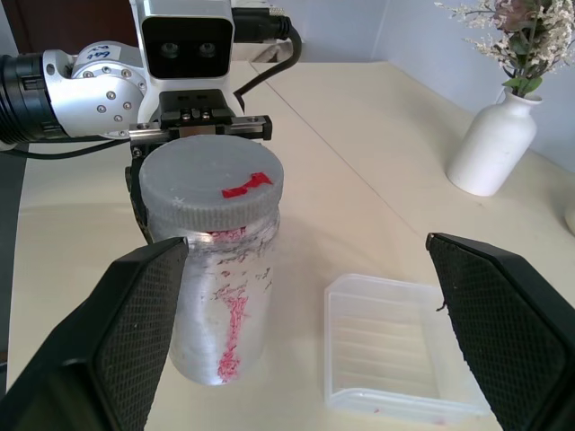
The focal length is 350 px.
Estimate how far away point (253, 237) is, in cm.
12.5
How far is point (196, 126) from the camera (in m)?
0.180
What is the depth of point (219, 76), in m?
0.191
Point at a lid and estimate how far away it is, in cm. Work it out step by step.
Location: (212, 183)
Edge pixels: (141, 183), (282, 183)
Apparent size = 282 - 141 = 141 px
True size: about 4.7 cm
Distance = focal length * true size / apparent size = 350 * 4.7 / 141 = 11.7 cm
